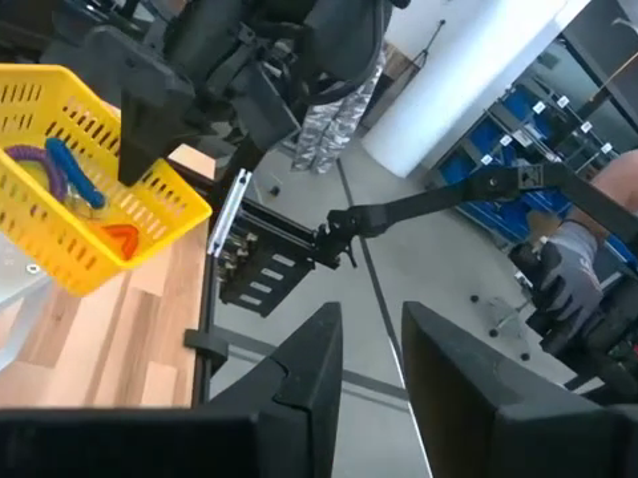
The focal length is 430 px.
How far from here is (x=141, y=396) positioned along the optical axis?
1.517ft

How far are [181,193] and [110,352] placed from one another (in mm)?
242

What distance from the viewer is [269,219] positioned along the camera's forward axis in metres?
0.86

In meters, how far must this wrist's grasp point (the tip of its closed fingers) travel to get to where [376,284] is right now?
2.93

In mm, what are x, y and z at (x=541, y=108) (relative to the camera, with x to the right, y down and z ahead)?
(2605, -1530, 4910)

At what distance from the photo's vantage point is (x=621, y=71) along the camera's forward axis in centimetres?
480.6

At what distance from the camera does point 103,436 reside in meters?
0.04

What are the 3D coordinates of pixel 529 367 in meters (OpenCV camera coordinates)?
(1.787, 1.088, 3.546)

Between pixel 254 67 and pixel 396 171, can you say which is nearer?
pixel 254 67

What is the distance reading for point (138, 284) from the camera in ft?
1.86

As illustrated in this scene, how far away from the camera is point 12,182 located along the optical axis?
252mm

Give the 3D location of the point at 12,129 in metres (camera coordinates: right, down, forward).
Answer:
(-0.216, -0.078, 0.312)

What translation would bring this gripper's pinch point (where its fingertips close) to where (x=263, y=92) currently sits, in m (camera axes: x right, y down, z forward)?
(-0.055, -0.128, 0.209)

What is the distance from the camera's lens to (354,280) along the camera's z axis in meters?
2.85

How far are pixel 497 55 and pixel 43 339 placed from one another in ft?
16.58

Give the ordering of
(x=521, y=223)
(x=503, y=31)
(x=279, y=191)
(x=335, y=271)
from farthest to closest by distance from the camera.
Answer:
(x=521, y=223) → (x=503, y=31) → (x=279, y=191) → (x=335, y=271)

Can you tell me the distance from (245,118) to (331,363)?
28.2 centimetres

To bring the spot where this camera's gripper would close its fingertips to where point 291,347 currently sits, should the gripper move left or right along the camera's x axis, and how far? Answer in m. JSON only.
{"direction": "left", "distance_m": 0.020}

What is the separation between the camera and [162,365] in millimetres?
503

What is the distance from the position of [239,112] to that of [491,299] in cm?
428.7

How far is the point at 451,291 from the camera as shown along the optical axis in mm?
3724

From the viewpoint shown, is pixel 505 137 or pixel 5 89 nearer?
pixel 5 89

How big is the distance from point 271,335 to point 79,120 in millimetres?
1774

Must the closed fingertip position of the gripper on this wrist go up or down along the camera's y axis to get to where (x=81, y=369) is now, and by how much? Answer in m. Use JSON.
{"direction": "down", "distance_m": 0.114}

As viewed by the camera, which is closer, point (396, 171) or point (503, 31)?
point (503, 31)

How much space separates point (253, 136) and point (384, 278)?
2.90 meters

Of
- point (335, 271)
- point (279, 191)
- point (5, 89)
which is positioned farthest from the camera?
point (279, 191)
